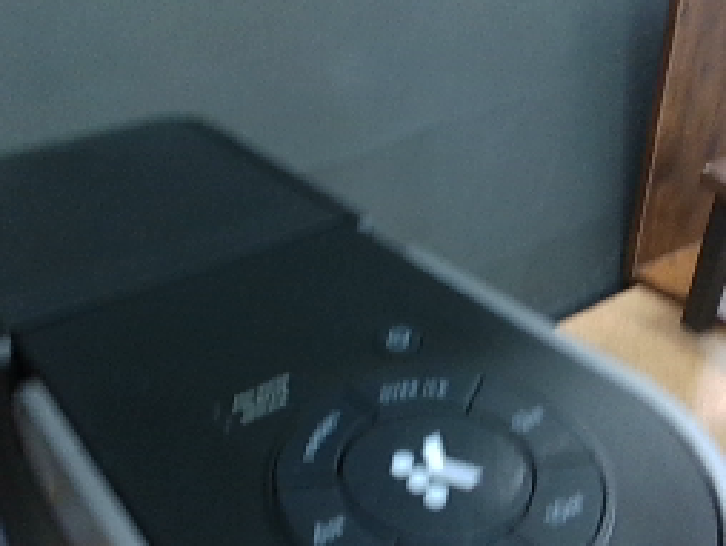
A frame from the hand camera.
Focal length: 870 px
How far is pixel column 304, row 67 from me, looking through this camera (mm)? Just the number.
585
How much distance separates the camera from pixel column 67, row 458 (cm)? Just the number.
18.6
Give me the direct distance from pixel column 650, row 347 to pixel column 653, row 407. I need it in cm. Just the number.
58.4
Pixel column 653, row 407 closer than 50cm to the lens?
Yes.
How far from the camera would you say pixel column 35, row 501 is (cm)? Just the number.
22.6
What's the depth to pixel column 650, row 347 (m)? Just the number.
0.752
